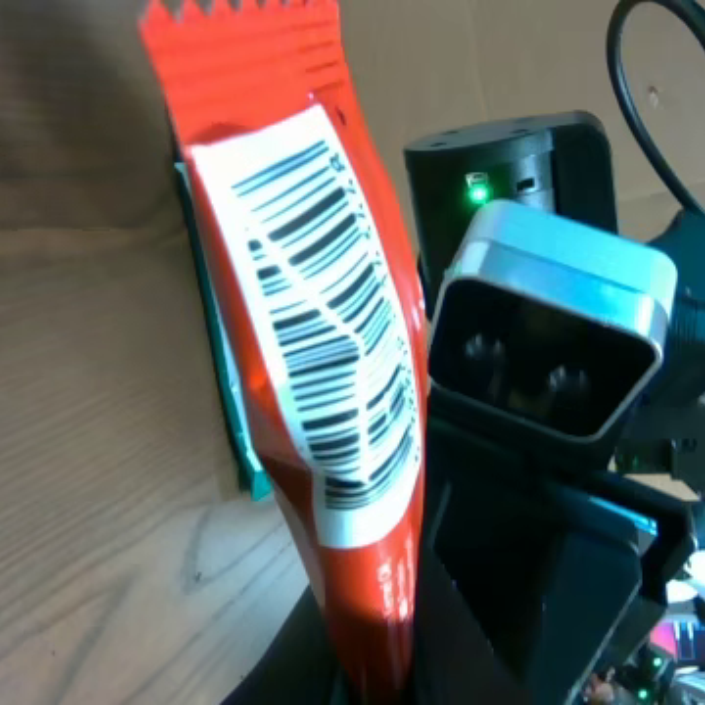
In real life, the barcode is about four centimetres long.
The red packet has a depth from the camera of five centimetres.
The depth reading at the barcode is five centimetres.
